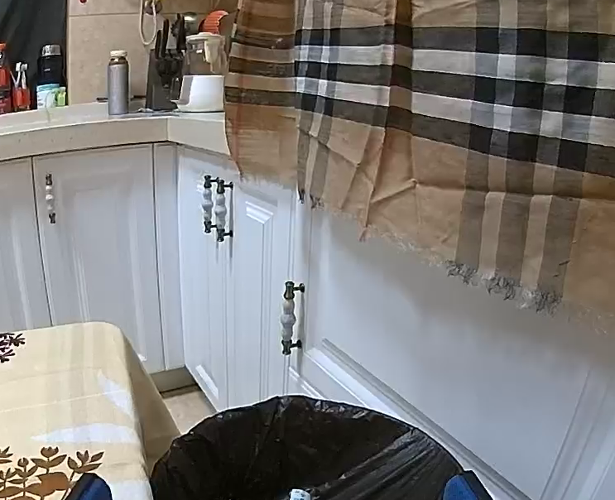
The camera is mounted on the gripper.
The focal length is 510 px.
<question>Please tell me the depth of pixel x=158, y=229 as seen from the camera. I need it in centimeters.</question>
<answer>~125.7 cm</answer>
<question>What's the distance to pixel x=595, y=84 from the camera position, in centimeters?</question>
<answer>~29.5 cm</answer>
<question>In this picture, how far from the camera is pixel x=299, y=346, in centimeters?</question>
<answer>~78.2 cm</answer>
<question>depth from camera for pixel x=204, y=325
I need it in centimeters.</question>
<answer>~119.0 cm</answer>
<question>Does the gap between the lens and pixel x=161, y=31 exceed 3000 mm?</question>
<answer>no</answer>
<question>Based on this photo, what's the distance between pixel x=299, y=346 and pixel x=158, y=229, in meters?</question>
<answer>~0.632 m</answer>
